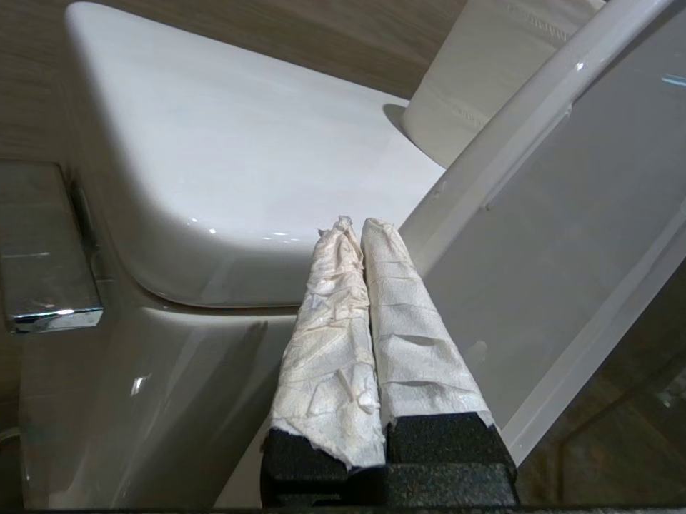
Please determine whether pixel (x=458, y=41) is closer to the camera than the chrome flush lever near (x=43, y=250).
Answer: no
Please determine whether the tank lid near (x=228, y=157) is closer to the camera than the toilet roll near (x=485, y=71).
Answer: yes
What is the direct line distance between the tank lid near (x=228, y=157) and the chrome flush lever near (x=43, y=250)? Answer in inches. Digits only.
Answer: 2.7
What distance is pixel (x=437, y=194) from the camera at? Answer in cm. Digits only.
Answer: 12.5
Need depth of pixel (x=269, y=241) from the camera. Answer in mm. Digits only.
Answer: 137
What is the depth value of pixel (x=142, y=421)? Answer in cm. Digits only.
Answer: 16.0
